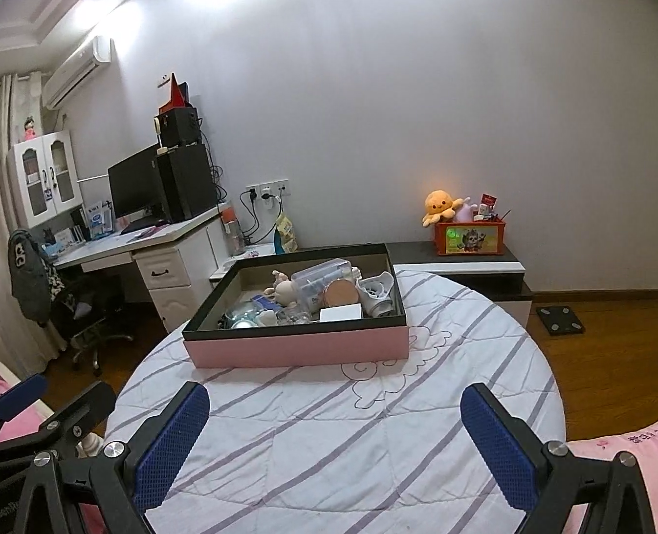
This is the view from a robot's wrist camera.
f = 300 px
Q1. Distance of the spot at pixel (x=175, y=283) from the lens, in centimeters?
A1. 128.5 centimeters

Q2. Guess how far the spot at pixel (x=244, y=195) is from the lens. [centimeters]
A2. 161.7 centimeters

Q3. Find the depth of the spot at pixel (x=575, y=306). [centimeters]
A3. 139.8 centimeters

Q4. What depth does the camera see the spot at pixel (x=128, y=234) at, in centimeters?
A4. 148.5 centimeters

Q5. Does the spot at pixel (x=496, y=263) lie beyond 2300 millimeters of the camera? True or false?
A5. false

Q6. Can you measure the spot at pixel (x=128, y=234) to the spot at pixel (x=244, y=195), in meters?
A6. 0.737 meters

